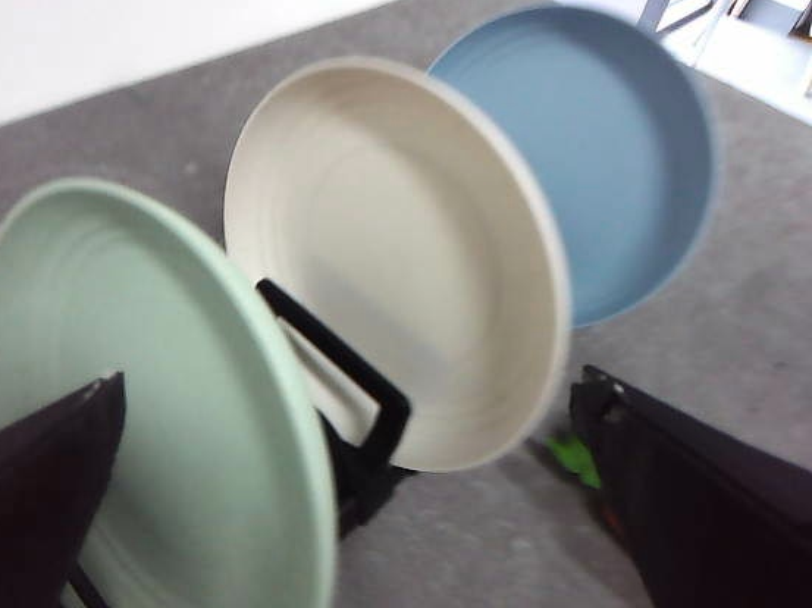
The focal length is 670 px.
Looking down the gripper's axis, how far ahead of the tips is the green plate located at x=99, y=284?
131 mm

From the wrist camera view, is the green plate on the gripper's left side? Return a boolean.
true

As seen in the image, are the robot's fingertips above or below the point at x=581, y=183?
below

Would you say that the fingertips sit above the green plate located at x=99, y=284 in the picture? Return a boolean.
false

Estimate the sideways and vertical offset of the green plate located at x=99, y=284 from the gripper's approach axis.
101 mm left / 32 mm down

